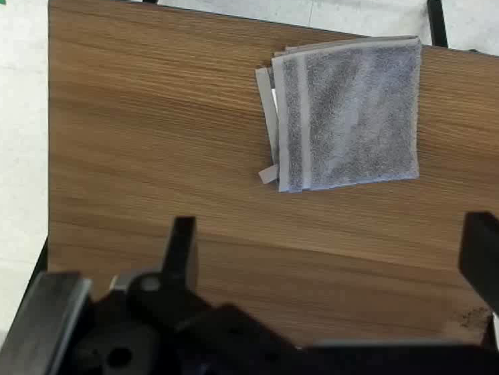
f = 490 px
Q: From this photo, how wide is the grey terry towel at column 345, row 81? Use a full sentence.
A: The physical width of the grey terry towel at column 345, row 81 comes out to 0.163 metres.
